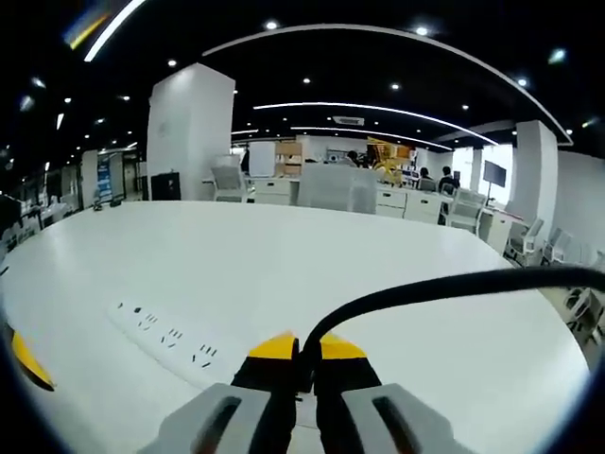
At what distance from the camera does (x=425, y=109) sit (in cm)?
334.2

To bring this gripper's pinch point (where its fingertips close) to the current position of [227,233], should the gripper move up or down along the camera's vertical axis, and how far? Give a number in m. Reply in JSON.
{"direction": "up", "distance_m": 0.071}

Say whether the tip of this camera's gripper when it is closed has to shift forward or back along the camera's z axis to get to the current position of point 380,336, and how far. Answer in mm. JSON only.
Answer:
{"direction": "forward", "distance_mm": 43}

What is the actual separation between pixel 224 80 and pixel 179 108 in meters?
0.934

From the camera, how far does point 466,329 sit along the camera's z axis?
16.0 centimetres

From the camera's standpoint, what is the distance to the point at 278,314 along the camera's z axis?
199mm

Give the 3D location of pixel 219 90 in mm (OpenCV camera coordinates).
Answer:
(-1318, -2320, 2228)

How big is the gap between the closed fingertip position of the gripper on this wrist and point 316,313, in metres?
0.078

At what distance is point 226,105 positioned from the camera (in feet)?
8.224

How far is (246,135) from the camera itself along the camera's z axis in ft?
16.003

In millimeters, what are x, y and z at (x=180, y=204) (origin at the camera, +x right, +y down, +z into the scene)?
(-527, -150, 715)

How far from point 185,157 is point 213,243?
249.3cm

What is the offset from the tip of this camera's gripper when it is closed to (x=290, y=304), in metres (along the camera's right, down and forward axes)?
(-0.027, 0.016, 0.089)

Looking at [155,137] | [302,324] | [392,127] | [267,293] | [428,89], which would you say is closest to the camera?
[302,324]

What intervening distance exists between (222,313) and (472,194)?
7.768 feet

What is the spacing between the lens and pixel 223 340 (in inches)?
6.14

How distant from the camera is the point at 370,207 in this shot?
1072mm

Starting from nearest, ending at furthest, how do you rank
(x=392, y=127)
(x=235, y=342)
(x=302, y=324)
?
(x=235, y=342)
(x=302, y=324)
(x=392, y=127)

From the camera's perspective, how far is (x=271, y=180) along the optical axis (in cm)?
201.4

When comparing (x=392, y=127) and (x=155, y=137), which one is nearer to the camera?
(x=155, y=137)

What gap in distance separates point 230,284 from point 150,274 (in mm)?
139

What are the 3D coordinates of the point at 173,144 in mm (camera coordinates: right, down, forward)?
(-1807, -1321, 2070)

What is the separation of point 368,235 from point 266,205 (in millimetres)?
397

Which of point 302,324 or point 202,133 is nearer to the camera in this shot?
point 302,324

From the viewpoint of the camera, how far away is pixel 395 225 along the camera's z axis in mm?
547

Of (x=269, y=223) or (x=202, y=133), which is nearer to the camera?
(x=269, y=223)

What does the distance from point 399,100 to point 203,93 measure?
13.039ft
